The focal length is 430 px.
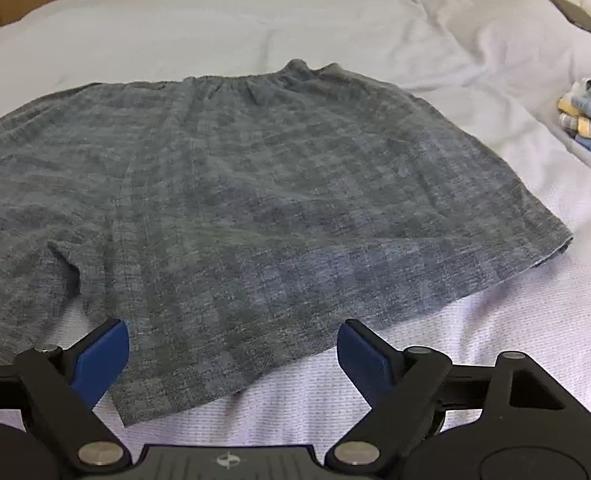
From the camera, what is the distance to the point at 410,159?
0.288 meters

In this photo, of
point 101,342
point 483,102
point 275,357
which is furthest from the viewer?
point 483,102

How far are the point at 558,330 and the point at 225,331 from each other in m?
0.176

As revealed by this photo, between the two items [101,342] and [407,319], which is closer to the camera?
[101,342]

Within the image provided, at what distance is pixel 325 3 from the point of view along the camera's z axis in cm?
80.4

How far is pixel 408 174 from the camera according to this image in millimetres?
281

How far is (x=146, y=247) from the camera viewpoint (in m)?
0.234

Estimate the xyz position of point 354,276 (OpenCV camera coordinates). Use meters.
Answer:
(0.030, 0.018, 0.217)

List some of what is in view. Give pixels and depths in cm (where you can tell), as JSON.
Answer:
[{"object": "bed", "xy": [234, 11], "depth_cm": 76.7}, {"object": "phone", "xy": [577, 15]}, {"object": "shorts", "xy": [210, 207], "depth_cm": 26.0}]

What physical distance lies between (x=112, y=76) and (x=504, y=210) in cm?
52.8

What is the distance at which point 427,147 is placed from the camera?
11.40 inches

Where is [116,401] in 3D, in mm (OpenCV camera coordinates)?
(-82, 77, 181)

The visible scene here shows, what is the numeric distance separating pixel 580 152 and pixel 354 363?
0.364 meters

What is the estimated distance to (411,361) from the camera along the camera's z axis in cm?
9.3

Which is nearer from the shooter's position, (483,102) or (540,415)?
(540,415)

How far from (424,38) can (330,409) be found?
0.607 m

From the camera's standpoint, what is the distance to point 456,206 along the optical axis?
10.21 inches

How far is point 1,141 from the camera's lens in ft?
1.110
